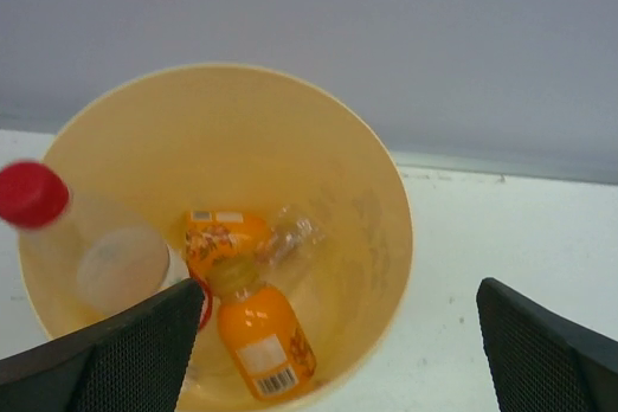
(1) What would you say the width of the red cap at (27, 194) is? Answer in a sentence.
Solution: It measures about 0.032 m.
(2) If I'm looking through this camera, how far away is the bin at (369, 212)? Tell me briefly.
Solution: Close to 0.368 m.
